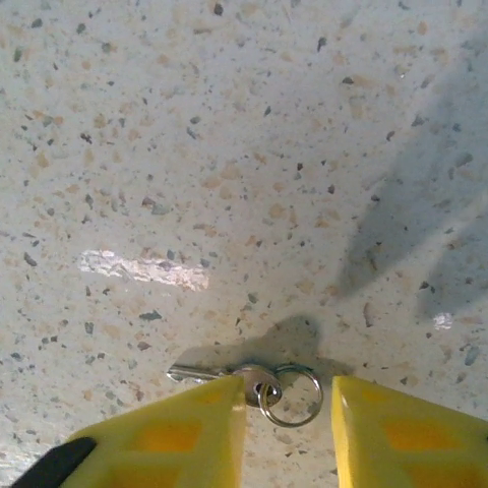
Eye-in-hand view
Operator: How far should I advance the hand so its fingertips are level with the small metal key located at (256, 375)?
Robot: 0.8 cm.
